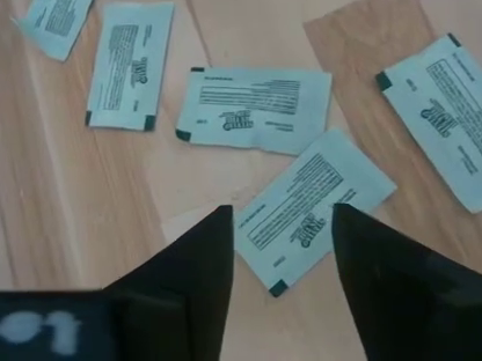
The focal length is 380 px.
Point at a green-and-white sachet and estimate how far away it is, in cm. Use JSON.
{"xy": [136, 32], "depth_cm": 17.8}
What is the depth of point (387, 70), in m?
0.15
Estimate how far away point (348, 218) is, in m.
0.09
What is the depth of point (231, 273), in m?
0.10
